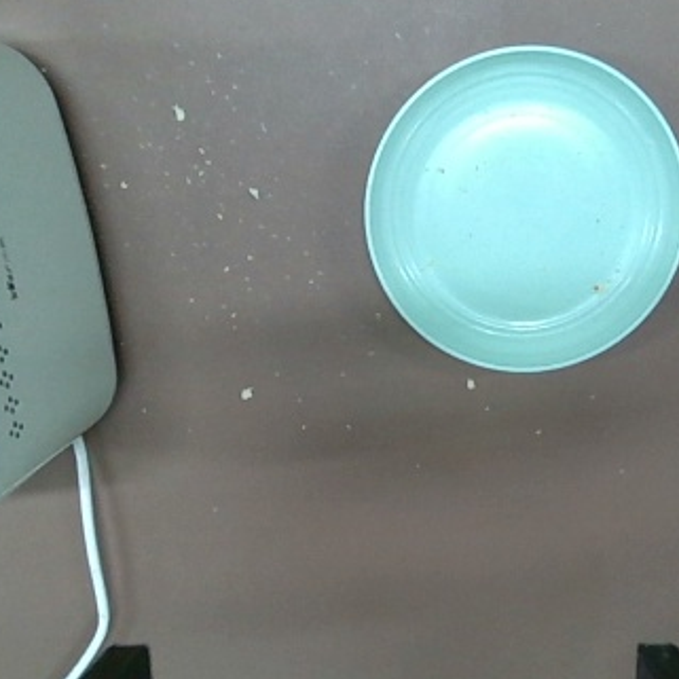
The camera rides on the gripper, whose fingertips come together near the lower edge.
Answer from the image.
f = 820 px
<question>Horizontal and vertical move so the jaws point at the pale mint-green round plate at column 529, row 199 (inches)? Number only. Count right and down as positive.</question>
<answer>[2.4, -5.0]</answer>
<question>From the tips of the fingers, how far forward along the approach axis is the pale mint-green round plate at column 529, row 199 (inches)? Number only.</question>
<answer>14.4</answer>
